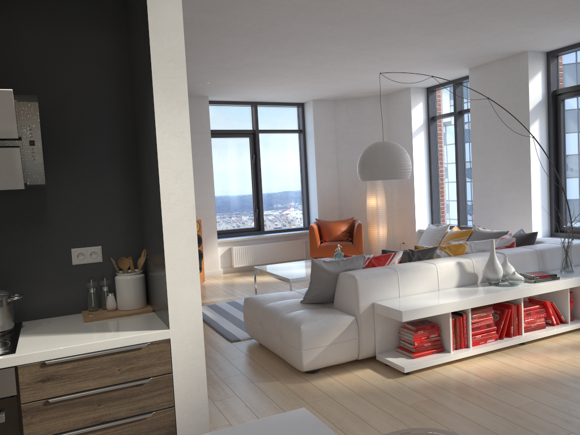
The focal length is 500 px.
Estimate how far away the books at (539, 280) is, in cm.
451.4
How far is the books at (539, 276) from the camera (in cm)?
449.0
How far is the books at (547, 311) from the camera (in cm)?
454.4
